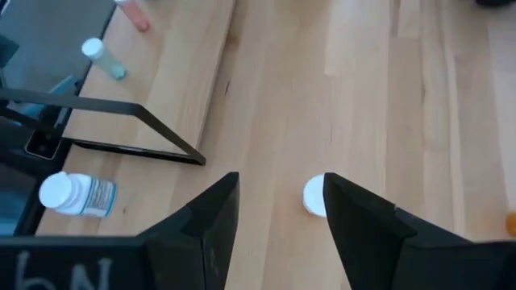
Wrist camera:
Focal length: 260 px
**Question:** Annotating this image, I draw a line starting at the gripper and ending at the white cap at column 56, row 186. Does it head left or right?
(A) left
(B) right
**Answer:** (A) left

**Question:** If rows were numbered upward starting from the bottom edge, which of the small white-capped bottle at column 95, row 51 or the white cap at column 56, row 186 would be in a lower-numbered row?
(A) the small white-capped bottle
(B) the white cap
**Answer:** (B) the white cap

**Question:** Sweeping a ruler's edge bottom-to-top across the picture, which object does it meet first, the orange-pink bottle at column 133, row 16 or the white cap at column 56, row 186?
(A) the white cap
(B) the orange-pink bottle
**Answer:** (A) the white cap

